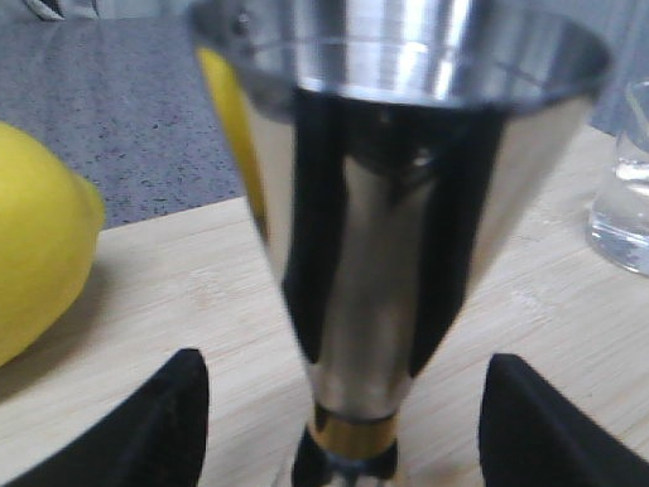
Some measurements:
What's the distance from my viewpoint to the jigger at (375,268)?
Depth: 6.6 centimeters.
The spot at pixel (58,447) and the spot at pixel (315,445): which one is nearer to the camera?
The closer one is the spot at pixel (315,445).
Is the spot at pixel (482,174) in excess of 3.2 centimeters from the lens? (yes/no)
Yes
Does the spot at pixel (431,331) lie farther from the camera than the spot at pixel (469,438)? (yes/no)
No
